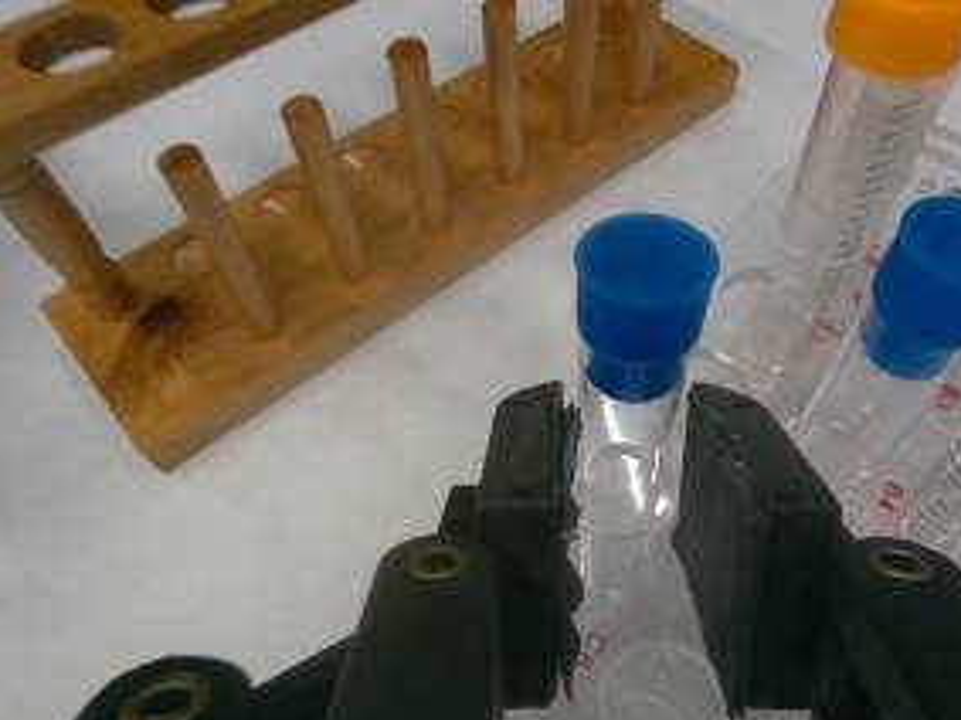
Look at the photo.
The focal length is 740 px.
**If a crop mistakenly cut the blue cap near 646,259 out of the photo, which half was kept, left or right?
A: right B: left**
B

**Gust hitting the blue cap near 646,259 on its centre-facing side: would it move left or right in the photo?
A: left B: right**
B

